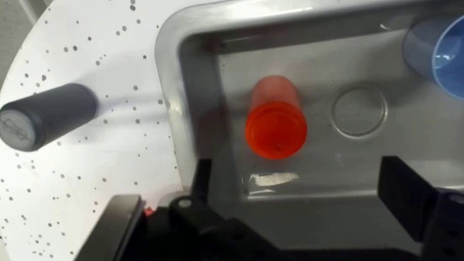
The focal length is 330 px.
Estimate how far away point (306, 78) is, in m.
0.25
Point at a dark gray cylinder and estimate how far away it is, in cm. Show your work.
Pixel: (48, 116)
Edges: (39, 93), (55, 139)
Size in pixels = √((55 − 39)² + (139 − 93)²) = 49 px
Real size ≈ 2.8 cm
Depth = focal length × real size ÷ size in pixels = 330 × 2.8 ÷ 49 = 18.9 cm
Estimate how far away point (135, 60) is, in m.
0.20
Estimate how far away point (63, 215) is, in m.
0.26
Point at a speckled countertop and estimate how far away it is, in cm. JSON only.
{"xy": [127, 166], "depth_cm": 23.3}
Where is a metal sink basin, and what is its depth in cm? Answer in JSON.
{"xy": [265, 13], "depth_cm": 18.0}
